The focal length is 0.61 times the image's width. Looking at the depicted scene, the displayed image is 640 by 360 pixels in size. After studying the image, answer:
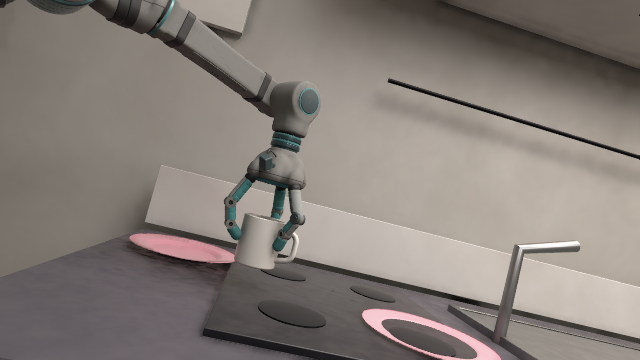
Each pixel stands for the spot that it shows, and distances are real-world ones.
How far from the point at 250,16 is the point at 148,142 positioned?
0.559 metres

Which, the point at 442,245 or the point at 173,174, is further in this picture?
the point at 442,245

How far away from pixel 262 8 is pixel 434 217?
38.30 inches

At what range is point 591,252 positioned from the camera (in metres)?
1.553

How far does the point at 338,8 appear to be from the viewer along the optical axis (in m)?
1.427

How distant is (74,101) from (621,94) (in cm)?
203.7

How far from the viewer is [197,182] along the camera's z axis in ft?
4.001

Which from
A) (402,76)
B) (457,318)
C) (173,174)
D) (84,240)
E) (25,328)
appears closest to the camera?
(25,328)

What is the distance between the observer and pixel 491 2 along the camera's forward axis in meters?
1.408

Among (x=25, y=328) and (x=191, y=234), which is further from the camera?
(x=191, y=234)

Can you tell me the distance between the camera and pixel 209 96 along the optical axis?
1357mm

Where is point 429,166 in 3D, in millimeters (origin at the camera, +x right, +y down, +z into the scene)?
(406, -50, 1465)

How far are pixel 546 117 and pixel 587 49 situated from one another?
0.317 metres

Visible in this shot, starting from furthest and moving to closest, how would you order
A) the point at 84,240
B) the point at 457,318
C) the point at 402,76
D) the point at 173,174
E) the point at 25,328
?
the point at 402,76 > the point at 84,240 > the point at 173,174 > the point at 457,318 > the point at 25,328

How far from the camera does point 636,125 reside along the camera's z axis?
159.3 cm

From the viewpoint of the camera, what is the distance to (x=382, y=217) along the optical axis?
1435 mm

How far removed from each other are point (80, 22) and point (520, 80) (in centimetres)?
158.3

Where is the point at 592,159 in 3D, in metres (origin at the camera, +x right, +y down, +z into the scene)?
(1.077, -0.081, 1.562)

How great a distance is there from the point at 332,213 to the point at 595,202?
108.4 cm

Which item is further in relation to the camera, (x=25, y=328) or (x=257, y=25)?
(x=257, y=25)

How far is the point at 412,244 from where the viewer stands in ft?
4.311

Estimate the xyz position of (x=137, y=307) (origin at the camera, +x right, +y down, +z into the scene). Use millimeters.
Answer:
(-261, 182, 564)

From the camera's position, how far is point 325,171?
140.9cm
